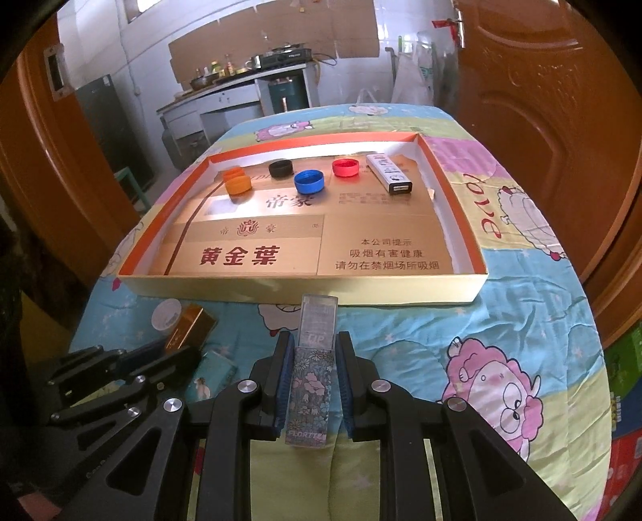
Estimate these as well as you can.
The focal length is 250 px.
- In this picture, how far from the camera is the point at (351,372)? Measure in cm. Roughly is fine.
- 9 centimeters.
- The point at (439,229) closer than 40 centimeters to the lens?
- Yes.
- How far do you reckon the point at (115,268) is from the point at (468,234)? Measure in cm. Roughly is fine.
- 37 centimeters.
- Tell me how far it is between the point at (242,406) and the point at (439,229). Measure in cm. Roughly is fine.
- 19 centimeters.
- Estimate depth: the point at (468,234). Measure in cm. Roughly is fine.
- 15 centimeters.
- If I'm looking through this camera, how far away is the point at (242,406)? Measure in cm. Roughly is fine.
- 7 centimeters.
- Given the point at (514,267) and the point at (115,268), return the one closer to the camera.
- The point at (514,267).
